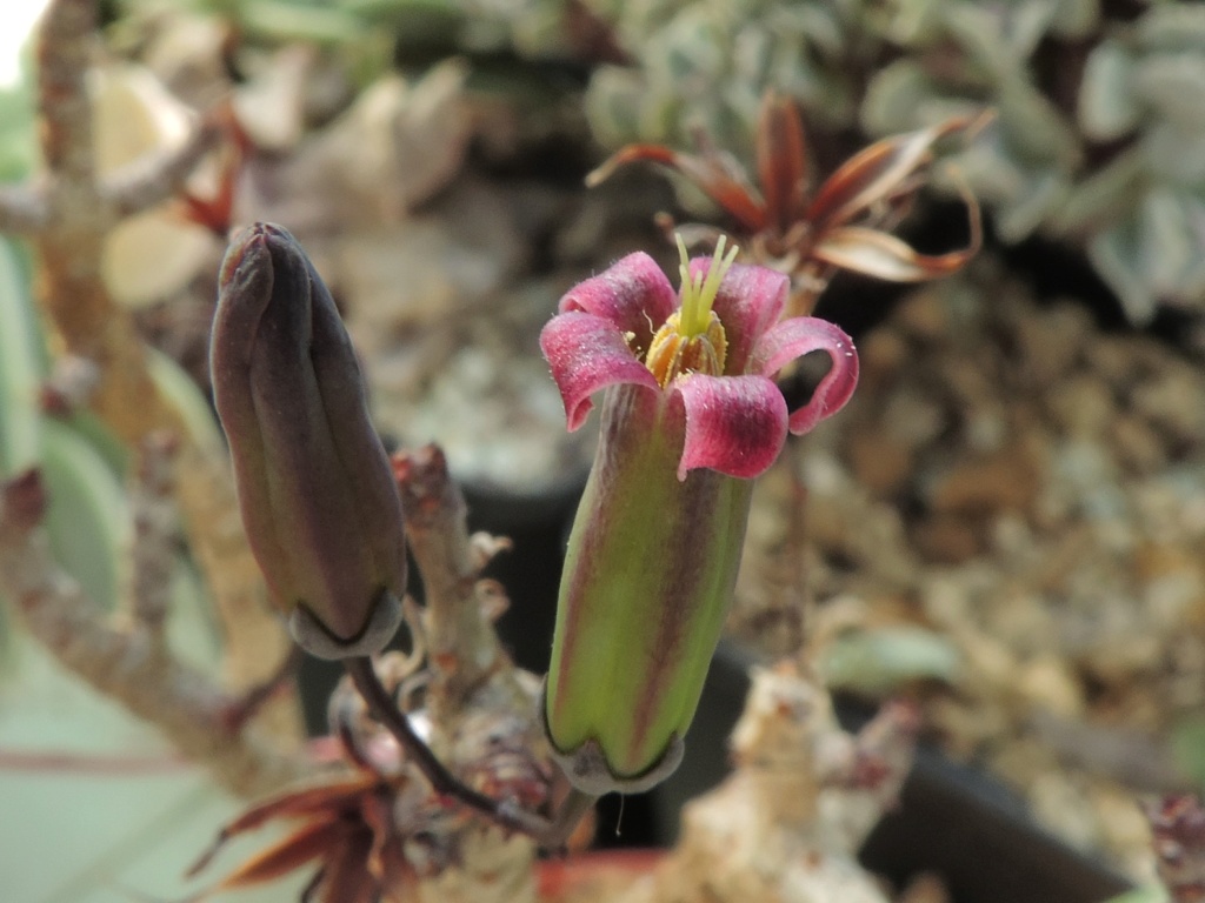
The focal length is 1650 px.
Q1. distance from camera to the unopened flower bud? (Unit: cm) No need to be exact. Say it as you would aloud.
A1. six centimetres

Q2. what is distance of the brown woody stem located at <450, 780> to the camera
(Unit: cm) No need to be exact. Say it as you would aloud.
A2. seven centimetres

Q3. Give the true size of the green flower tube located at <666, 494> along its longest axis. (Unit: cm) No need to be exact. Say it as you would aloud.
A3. two centimetres

